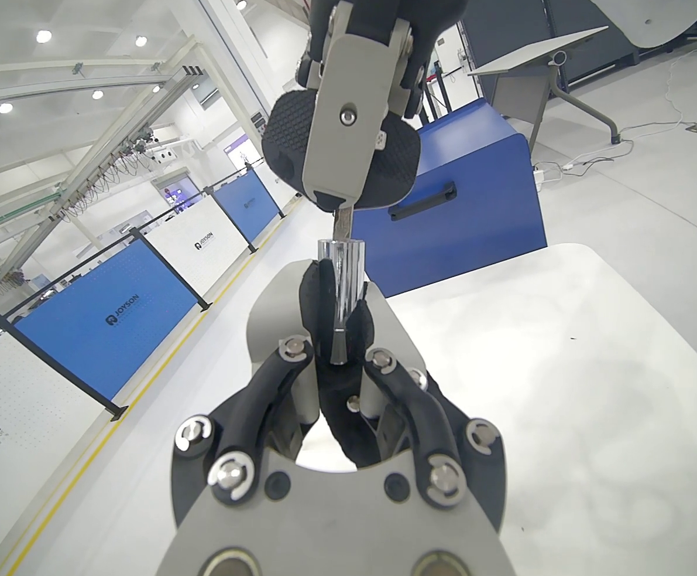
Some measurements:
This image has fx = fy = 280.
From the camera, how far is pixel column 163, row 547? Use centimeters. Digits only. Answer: 111.5
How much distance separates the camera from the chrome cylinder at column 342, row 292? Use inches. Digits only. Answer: 4.5
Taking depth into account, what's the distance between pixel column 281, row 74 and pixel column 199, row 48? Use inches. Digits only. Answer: 68.2
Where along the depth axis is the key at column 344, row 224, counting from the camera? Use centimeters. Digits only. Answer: 11.2
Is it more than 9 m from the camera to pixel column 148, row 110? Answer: Nope
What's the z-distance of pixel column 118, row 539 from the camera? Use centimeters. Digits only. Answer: 126.5
